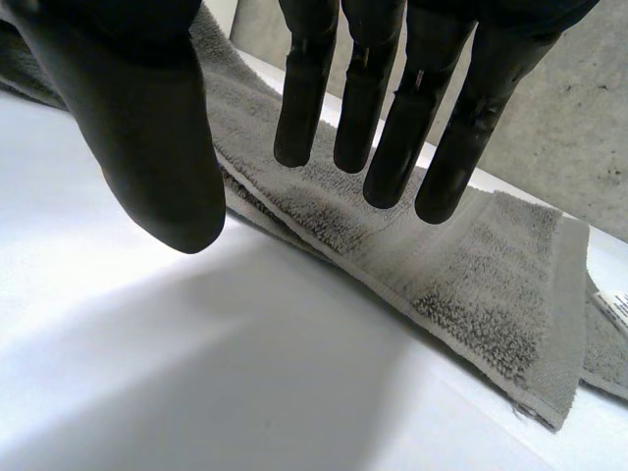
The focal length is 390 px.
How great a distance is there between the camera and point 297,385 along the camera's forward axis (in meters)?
0.16

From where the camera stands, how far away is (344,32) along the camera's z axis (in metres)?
0.71

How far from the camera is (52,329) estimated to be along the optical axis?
0.14 meters

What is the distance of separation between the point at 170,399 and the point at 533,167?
0.61 m

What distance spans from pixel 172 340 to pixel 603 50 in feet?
2.09

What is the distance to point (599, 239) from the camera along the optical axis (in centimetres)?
50.1

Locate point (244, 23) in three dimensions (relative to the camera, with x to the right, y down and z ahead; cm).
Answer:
(-14.5, -46.3, 84.9)

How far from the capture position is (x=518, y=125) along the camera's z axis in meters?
0.58

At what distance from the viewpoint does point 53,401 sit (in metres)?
0.13

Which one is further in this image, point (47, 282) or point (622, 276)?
point (622, 276)

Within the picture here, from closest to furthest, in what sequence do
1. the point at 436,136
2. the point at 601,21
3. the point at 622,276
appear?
1. the point at 622,276
2. the point at 601,21
3. the point at 436,136

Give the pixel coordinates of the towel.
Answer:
(461,266)

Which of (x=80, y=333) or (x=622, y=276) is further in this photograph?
(x=622, y=276)

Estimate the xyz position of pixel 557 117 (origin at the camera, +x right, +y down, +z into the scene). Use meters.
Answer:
(0.357, -0.166, 0.553)

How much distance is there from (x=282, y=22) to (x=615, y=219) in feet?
2.27

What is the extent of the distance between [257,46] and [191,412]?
0.85 metres

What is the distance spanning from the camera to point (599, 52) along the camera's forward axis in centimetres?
51.3

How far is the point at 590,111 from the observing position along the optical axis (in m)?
0.53
